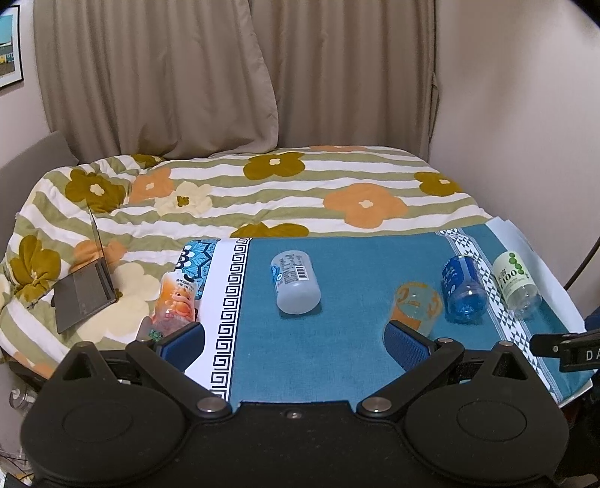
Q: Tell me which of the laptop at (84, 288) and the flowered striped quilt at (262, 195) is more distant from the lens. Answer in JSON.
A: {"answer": "flowered striped quilt"}
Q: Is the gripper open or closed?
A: The gripper is open.
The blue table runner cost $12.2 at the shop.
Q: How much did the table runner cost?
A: $12.2
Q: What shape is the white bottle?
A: Cylindrical
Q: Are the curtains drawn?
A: Yes, drawn shut
